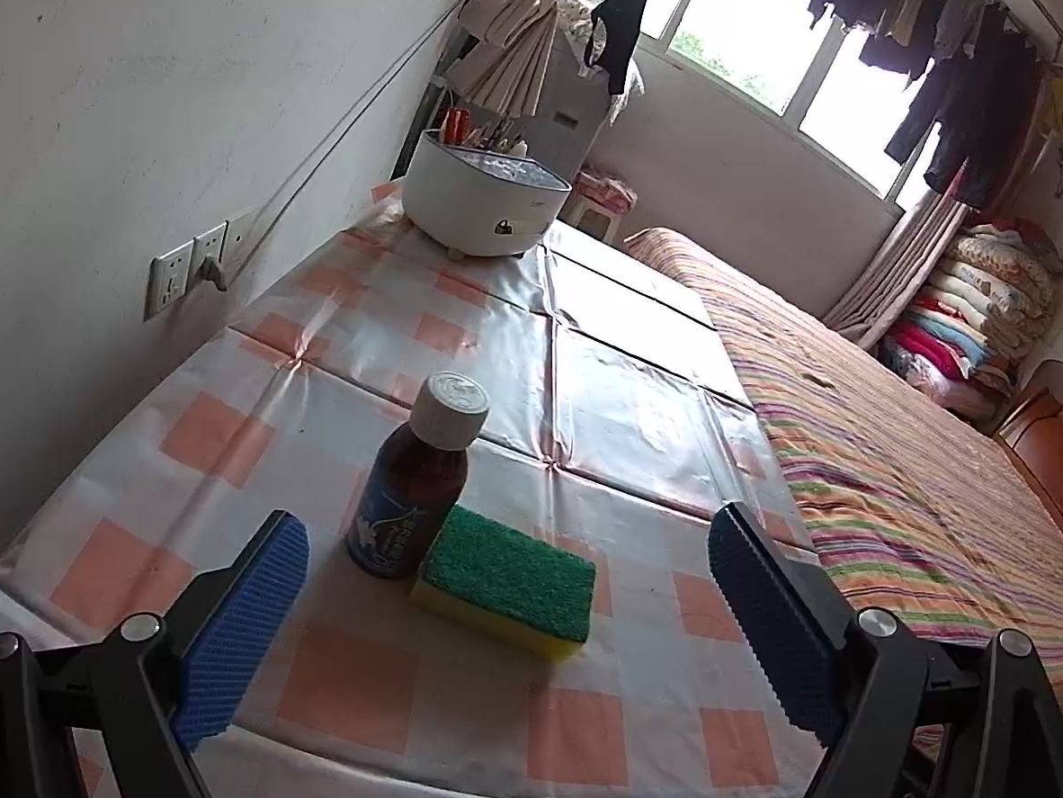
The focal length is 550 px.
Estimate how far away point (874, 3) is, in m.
1.54
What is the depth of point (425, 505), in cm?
24.0
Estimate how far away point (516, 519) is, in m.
0.35
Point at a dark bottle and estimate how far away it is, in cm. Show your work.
Pixel: (420, 465)
Edge pixels: (378, 454), (458, 494)
Size in pixels = √((458 - 378)² + (494 - 454)²) = 89 px
Real size ≈ 4.1 cm
Distance = focal length × real size / size in pixels = 550 × 4.1 / 89 = 25.3 cm
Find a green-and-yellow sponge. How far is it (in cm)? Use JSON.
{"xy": [486, 575], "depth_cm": 26.3}
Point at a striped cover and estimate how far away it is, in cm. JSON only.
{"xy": [920, 518], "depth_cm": 62.4}
